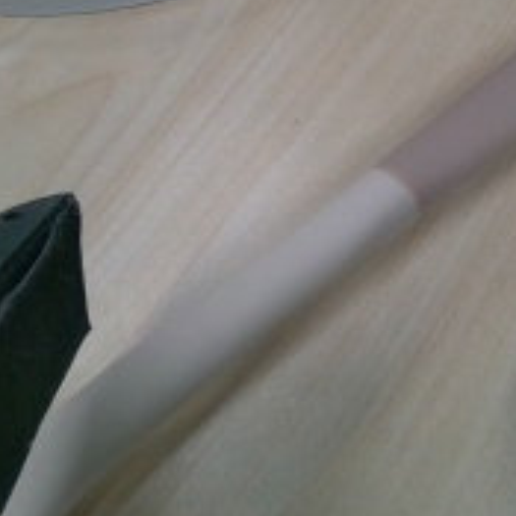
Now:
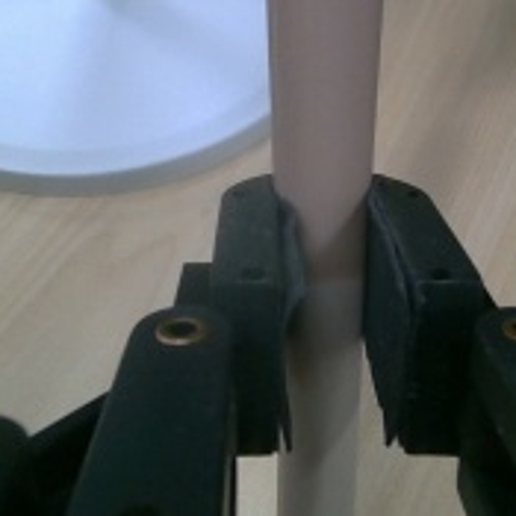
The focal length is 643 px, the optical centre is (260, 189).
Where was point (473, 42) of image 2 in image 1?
out of view
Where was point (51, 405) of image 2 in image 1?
out of view
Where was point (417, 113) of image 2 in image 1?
out of view
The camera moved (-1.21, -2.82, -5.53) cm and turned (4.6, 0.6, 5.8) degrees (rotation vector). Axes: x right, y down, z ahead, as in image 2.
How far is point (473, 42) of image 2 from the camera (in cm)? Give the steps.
In image 1: out of view, so can't triangulate
Depth by eye ≈ 27.6 cm
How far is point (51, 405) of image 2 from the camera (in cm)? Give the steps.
In image 1: out of view, so can't triangulate
Depth by eye ≈ 19.0 cm
